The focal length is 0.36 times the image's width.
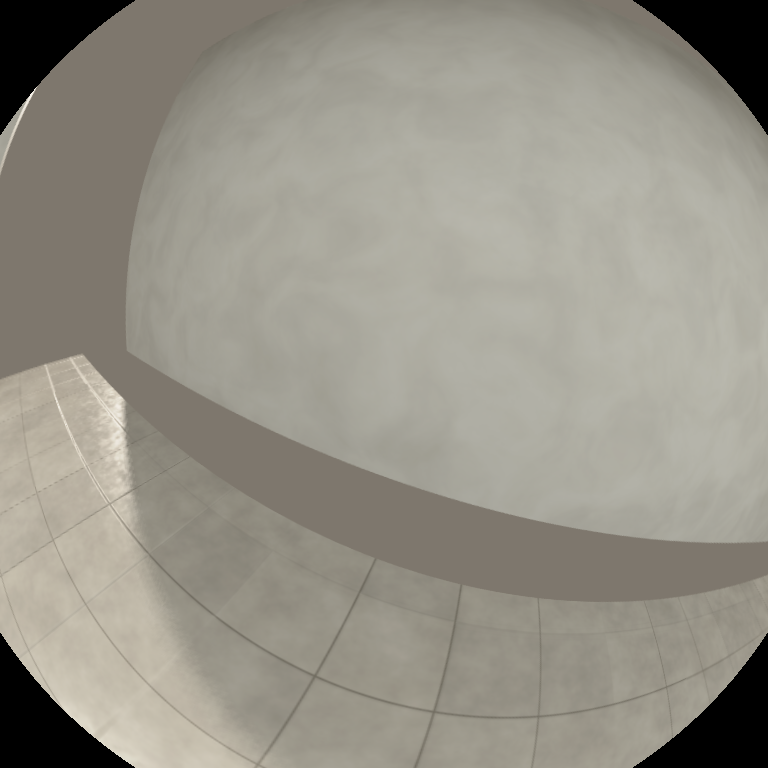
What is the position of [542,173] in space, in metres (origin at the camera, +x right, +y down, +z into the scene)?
(0.589, -0.782, 0.692)

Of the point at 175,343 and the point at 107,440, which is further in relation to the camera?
the point at 175,343

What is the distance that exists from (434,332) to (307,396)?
0.64 metres

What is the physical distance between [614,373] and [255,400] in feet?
5.47

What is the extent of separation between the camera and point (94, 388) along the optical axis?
3.737ft

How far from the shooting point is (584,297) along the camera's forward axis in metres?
0.78

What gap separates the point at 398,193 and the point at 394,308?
0.47 meters

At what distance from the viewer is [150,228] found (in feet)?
4.50

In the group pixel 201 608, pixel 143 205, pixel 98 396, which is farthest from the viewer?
pixel 143 205

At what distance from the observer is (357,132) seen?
2.750 ft

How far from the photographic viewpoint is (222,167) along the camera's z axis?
106.2 centimetres

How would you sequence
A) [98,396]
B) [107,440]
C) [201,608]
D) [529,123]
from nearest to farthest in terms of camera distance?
[201,608] → [529,123] → [107,440] → [98,396]

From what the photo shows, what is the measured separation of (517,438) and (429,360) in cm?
47.1

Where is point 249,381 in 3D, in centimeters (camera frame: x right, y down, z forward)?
(-70.8, -1.3, 133.4)

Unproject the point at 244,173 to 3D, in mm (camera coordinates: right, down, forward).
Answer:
(-746, -1125, 1036)

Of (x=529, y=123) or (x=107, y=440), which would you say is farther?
(x=107, y=440)

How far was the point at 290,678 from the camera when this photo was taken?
1.140 feet

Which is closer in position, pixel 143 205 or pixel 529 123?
pixel 529 123

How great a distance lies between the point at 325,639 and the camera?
0.48 metres

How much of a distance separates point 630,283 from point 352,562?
1.40 meters

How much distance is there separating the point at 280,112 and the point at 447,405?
5.698 feet

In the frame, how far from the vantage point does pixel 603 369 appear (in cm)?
81.4

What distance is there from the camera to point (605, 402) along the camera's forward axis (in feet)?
2.75
